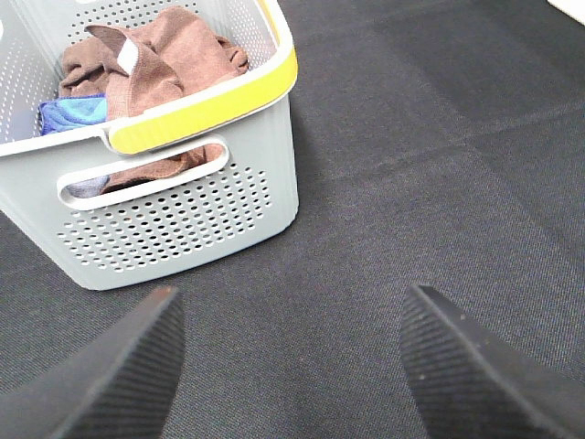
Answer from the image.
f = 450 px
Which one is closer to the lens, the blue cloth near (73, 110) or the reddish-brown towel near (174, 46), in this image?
blue cloth
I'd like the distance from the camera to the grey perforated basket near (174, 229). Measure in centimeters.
38.1
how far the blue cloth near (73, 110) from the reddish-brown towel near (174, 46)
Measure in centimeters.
15.1
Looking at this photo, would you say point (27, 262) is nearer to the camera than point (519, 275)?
No.
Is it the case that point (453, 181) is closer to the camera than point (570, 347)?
No.
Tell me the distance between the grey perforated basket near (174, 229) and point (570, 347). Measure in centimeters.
33.0
